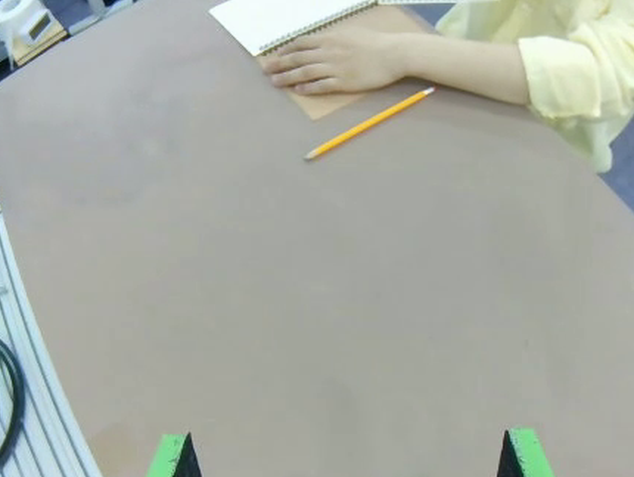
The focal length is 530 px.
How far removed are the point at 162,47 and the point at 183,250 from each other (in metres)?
0.33

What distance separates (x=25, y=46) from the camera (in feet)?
5.29

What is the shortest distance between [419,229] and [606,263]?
0.20 metres

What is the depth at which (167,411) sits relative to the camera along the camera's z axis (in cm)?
45.2

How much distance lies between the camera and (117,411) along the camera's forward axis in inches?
17.87

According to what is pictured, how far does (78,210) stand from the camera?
0.57 meters

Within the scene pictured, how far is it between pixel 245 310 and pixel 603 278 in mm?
355

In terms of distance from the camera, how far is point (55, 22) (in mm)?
1651

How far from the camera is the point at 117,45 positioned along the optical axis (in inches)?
28.00

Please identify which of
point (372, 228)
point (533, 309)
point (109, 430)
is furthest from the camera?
point (372, 228)

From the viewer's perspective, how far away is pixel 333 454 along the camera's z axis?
0.42m

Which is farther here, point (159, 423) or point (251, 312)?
point (251, 312)

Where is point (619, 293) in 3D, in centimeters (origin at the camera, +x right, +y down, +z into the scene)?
(30.1, 4.9, 47.5)

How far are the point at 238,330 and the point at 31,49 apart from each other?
5.413ft

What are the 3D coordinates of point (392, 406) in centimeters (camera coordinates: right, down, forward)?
(6.4, 14.3, 44.1)

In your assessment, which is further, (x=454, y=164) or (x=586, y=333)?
(x=454, y=164)

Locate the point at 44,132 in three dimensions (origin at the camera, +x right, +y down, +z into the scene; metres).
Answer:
(-0.357, -0.146, 0.638)

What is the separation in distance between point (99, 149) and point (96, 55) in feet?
0.63

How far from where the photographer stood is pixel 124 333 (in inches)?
19.38

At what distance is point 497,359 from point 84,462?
0.48m

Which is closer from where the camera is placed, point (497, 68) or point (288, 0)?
point (497, 68)

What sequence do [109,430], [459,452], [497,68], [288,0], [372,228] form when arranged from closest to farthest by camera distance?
[459,452]
[109,430]
[372,228]
[497,68]
[288,0]

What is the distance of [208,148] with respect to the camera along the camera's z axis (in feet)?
1.95
